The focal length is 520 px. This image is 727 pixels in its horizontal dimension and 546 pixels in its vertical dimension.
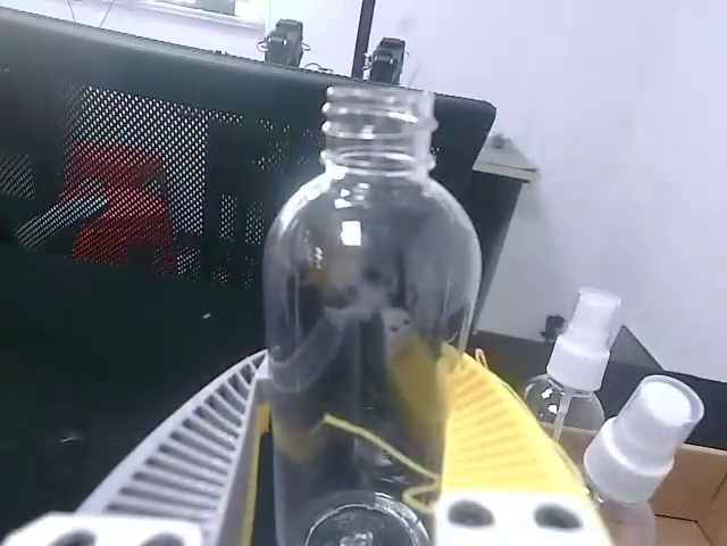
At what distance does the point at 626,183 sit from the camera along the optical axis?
139.8 cm

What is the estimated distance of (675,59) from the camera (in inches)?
49.51

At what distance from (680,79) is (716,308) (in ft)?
1.869

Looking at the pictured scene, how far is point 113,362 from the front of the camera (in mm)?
349

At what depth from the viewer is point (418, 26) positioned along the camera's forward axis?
148.3cm

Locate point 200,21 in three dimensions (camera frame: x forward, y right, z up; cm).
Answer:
(161.5, -46.6, 76.2)

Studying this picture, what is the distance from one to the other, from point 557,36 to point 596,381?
1.468m

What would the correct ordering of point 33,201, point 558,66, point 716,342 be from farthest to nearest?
point 558,66 > point 716,342 > point 33,201

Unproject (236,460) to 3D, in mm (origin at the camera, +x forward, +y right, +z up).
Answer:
(88, -19, -33)

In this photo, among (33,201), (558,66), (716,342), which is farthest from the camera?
(558,66)

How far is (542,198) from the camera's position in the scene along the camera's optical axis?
5.094 feet

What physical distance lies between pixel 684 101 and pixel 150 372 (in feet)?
4.389

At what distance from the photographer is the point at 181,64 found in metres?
0.348

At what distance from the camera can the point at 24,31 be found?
0.348 meters

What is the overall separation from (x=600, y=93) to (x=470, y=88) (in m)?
0.353

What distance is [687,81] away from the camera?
1201 mm

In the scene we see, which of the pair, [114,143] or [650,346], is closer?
[114,143]

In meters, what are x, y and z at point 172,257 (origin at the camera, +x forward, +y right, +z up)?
(0.469, -0.162, 0.007)

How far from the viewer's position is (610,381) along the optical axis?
1.395 feet

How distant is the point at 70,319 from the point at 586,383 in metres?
0.351

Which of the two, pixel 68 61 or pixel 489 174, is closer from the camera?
pixel 68 61

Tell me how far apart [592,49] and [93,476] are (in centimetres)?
155.9

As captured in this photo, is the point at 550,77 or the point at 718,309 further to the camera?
the point at 550,77
